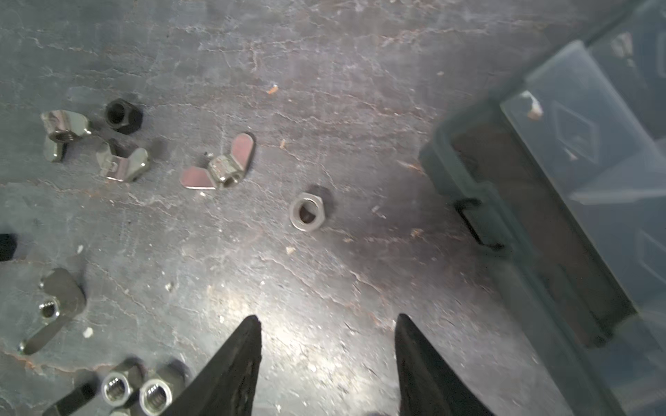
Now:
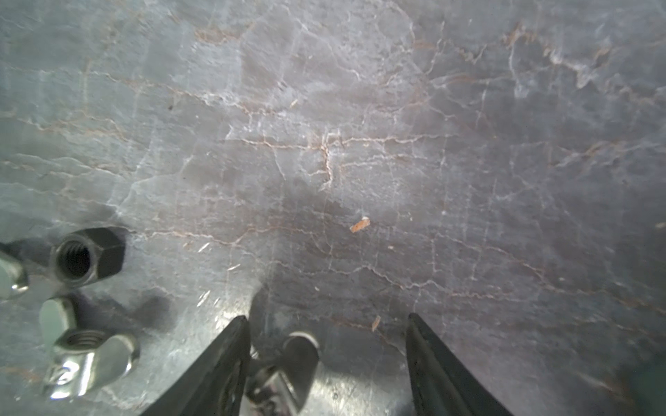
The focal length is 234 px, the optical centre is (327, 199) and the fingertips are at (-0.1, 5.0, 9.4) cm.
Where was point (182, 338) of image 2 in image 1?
[174, 163]
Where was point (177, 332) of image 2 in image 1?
[172, 160]
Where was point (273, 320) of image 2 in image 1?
[225, 147]
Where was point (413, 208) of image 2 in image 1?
[302, 77]
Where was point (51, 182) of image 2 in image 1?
[102, 83]
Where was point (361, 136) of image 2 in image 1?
[272, 41]
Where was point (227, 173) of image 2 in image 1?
[199, 69]
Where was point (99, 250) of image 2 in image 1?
[129, 107]
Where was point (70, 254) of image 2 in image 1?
[112, 111]
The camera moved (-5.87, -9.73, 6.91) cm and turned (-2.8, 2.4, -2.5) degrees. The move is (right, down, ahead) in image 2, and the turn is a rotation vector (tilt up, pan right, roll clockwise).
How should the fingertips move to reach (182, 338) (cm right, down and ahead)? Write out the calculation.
In image 1: (174, 163)
Lens distortion: small
With the camera's turn undone = (174, 163) rotated by (2.8, -2.4, 2.5) degrees = (160, 143)
Disparity in y = 143 - 338 = -195 px
Pixels from centre = 143 - 199 = -56 px
Depth = (focal length * move down - pixels from centre * move ahead) / disparity = (234 * (-9.73) - (-56) * 6.91) / (-195) = (-2276.82 - (-386.96)) / (-195) = -1889.86 / (-195) = 9.7 cm
Right of the camera ~ -6.0 cm
Down from the camera ~ 5.4 cm
From the fingertips = (right, down, depth) - fingertips = (-6.0, 5.4, 9.7) - (-0.1, 5.0, 9.4) = (-5.9, 0.4, 0.3) cm
Would the fingertips close on that exact spot? no
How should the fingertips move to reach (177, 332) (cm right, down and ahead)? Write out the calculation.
In image 1: (172, 160)
Lens distortion: small
With the camera's turn undone = (172, 160) rotated by (2.8, -2.4, 2.5) degrees = (158, 140)
Disparity in y = 140 - 332 = -192 px
Pixels from centre = 140 - 199 = -59 px
Depth = (focal length * move down - pixels from centre * move ahead) / disparity = (234 * (-9.73) - (-59) * 6.91) / (-192) = (-2276.82 - (-407.69)) / (-192) = -1869.13 / (-192) = 9.7 cm
Right of the camera ~ -6.2 cm
Down from the camera ~ 5.2 cm
From the fingertips = (right, down, depth) - fingertips = (-6.2, 5.2, 9.7) - (-0.1, 5.0, 9.4) = (-6.1, 0.2, 0.3) cm
Would the fingertips close on that exact spot? no
